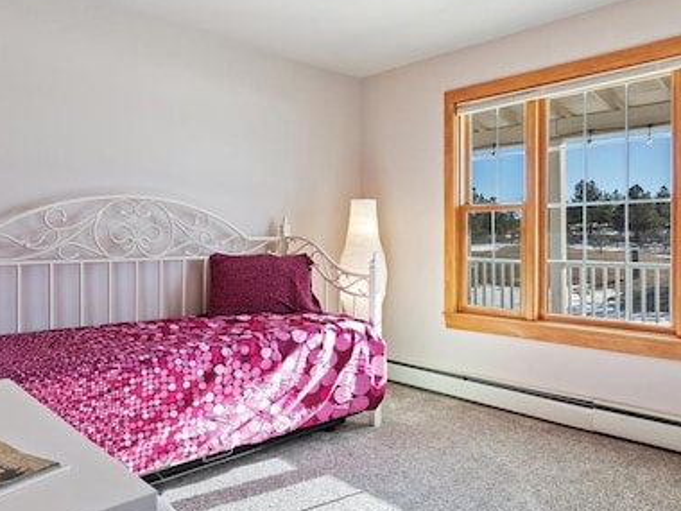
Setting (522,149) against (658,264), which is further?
(522,149)

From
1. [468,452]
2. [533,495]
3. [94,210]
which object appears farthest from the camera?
[94,210]

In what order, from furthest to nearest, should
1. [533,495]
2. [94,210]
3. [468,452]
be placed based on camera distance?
[94,210], [468,452], [533,495]

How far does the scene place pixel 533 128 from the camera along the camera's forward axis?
10.8 feet

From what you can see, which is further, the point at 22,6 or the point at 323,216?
the point at 323,216

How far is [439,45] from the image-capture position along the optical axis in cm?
359

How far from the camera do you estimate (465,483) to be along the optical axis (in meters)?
2.35

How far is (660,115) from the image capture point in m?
2.74

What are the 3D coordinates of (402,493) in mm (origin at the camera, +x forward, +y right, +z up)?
(2291, 256, -954)

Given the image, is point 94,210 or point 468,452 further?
point 94,210

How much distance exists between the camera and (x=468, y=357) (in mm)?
3617

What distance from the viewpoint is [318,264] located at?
4141 mm

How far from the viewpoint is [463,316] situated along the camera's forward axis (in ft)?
11.9

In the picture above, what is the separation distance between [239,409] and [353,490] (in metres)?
0.62

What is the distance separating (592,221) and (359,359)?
4.98 ft

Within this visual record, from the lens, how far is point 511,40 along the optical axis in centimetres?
332

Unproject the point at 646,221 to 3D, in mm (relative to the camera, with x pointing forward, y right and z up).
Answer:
(2806, 1613, 179)

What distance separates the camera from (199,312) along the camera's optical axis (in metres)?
3.58

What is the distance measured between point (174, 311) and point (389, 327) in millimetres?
1501

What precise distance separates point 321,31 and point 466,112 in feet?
3.37

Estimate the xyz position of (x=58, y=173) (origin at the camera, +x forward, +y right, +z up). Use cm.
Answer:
(313, -141, 42)

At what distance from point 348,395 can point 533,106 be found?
1980mm

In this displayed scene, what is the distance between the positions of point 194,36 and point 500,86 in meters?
1.86
